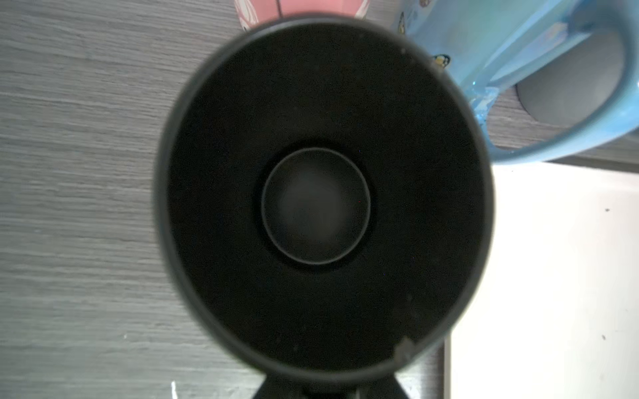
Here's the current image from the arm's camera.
Q1. depth from camera for the spot at pixel (x=561, y=376)
[metres] Tell me briefly.
A1. 0.146 m from the camera.

Q2. Which of the spot at pixel (x=505, y=314) and the spot at pixel (x=553, y=57) is the camera farther from? Tell me briefly.
A2. Farther: the spot at pixel (x=505, y=314)

Q3. Is the spot at pixel (x=491, y=82) nearer to the camera than the spot at pixel (x=91, y=84), or the other way round? Answer in a sentence.
A3. The spot at pixel (x=491, y=82) is nearer the lens.

Q4. At what distance from the camera does the spot at pixel (x=293, y=314) appear? [metres] Tell me briefly.
A4. Depth: 0.072 m.

